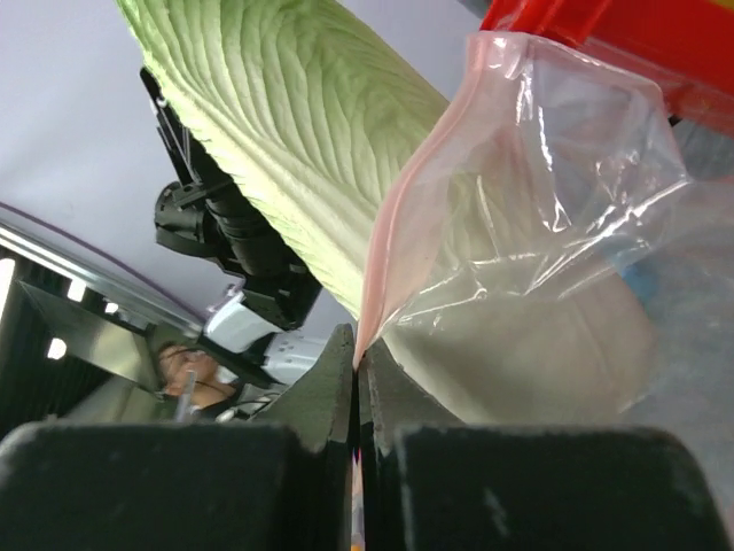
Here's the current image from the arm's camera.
- What's the camera depth reading for the point at (x=39, y=346)? Use a full sentence.
- The camera sees the point at (x=39, y=346) at a depth of 357.0 cm.
- Relative to the camera, is the point at (x=45, y=310) farther off than the point at (x=411, y=448)? (Y/N)
- Y
- How far away does the point at (x=75, y=343) sit from the point where this was shot? Use a full sentence.
- The point at (x=75, y=343) appears at a camera distance of 87.5 cm.
- Which is nearer in depth, the point at (x=389, y=131) or the point at (x=39, y=105)? Use a full sentence.
- From the camera's viewpoint, the closer of the point at (x=389, y=131) and the point at (x=39, y=105) is the point at (x=389, y=131).
